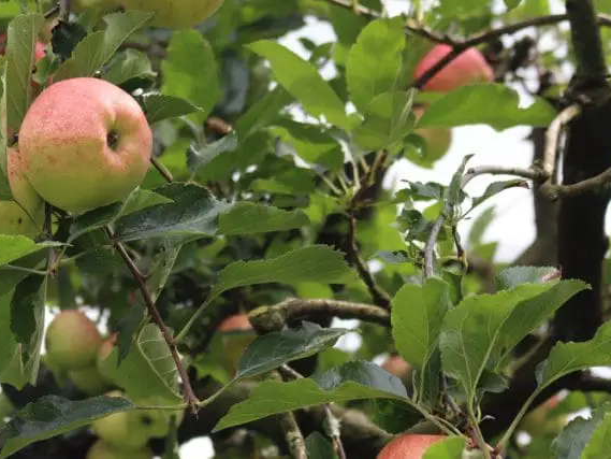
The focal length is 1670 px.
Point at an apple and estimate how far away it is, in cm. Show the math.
Pixel: (85, 144)
Opposite edges: (77, 214), (91, 77)
Apparent span = √((91 − 77)² + (214 − 77)²) = 138 px
Physical span ≈ 6.6 cm
Distance from the camera = focal length × physical span ÷ apparent span = 1670 × 6.6 ÷ 138 = 79.9 cm
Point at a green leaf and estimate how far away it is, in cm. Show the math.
Pixel: (485, 109)
Opposite edges: (427, 109), (554, 110)
Apparent span = √((554 − 427)² + (110 − 109)²) = 127 px
Physical span ≈ 7.9 cm
Distance from the camera = focal length × physical span ÷ apparent span = 1670 × 7.9 ÷ 127 = 103.9 cm
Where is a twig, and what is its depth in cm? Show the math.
Pixel: (159, 321)
Opposite edges: (108, 227), (197, 414)
Apparent span = √((197 − 108)² + (414 − 227)²) = 207 px
Physical span ≈ 10.8 cm
Distance from the camera = focal length × physical span ÷ apparent span = 1670 × 10.8 ÷ 207 = 87.1 cm
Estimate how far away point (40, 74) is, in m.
0.842
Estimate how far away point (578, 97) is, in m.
1.065
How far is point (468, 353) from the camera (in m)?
0.796
